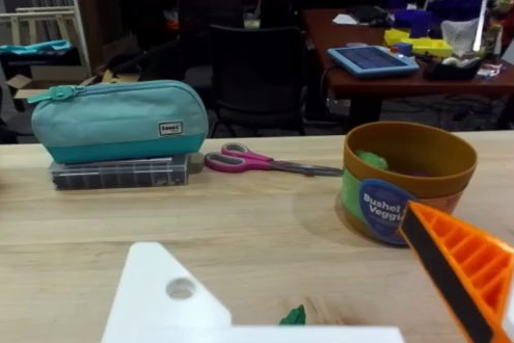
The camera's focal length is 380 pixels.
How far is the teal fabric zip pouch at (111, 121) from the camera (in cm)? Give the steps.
True size ≈ 26.0 cm
Edge pixels: (32, 126), (206, 116)
Apparent size = √((206 − 32)² + (126 − 116)²) = 174 px
Distance from the camera = focal length × true size / apparent size = 380 × 26.0 / 174 = 56.8 cm
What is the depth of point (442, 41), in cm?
167.4
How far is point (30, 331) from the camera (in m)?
0.354
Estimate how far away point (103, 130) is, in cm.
56.2
